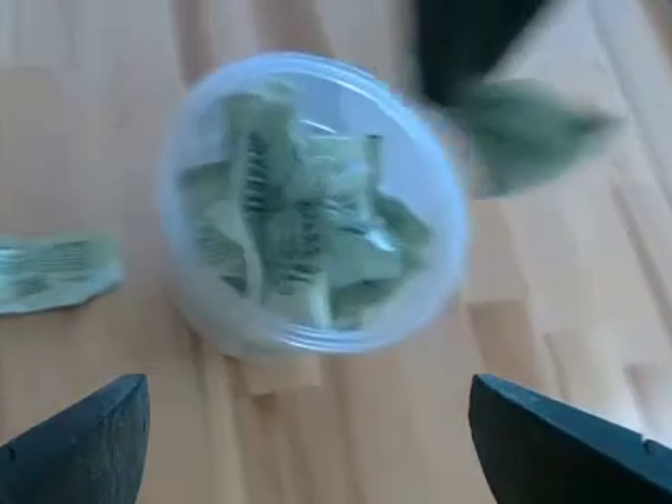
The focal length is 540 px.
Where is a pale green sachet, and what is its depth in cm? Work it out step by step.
Location: (47, 272)
Edges: (44, 237), (44, 309)
Size in pixels = 309 - 237 = 72 px
Physical size: about 3.1 cm
Depth = focal length * physical size / size in pixels = 540 * 3.1 / 72 = 23.2 cm
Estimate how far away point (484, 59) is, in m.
0.134
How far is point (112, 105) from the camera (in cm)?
26.1
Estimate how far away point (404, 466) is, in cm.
24.6
